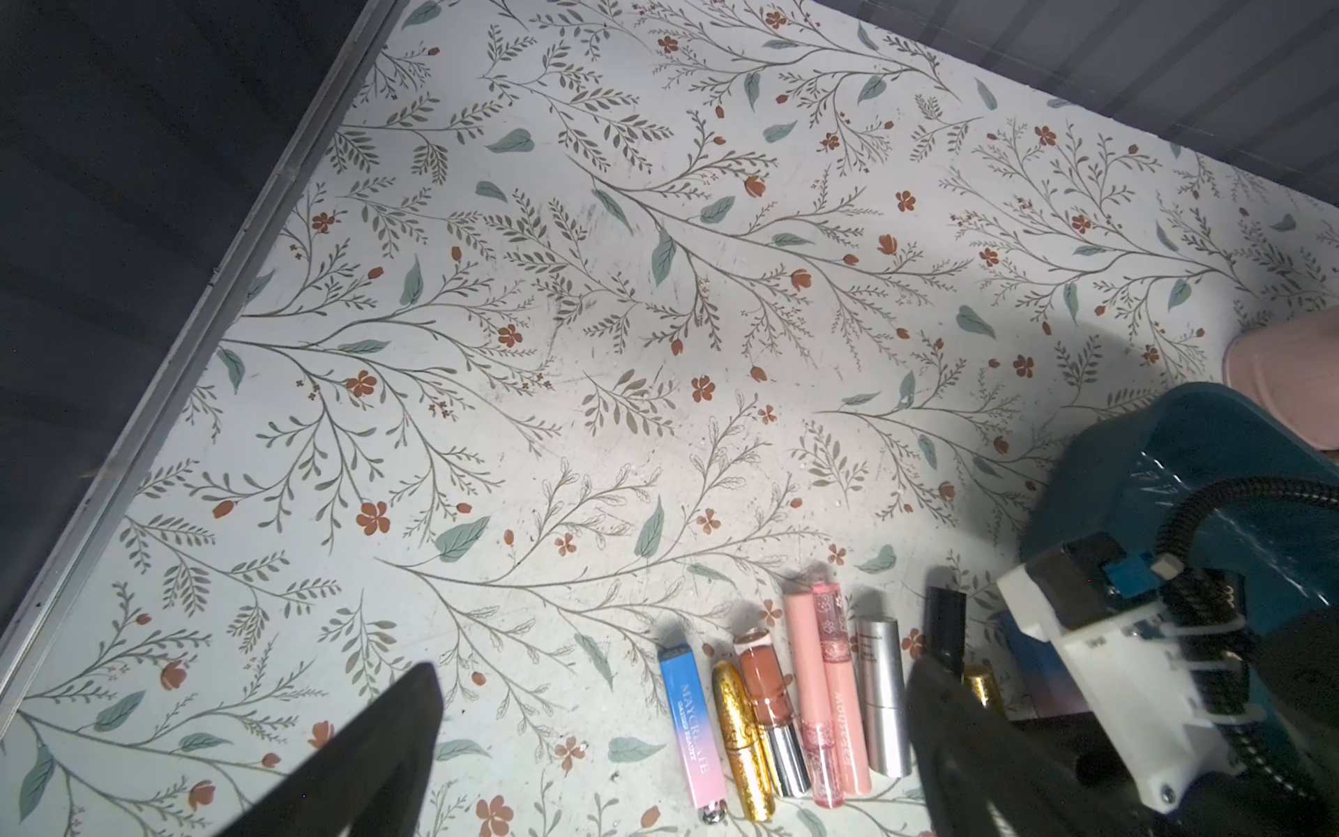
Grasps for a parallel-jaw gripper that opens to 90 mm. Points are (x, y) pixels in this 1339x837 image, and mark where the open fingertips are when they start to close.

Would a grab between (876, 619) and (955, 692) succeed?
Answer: No

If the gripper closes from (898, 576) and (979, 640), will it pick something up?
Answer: Yes

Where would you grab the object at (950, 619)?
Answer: [[903, 602], [969, 619]]

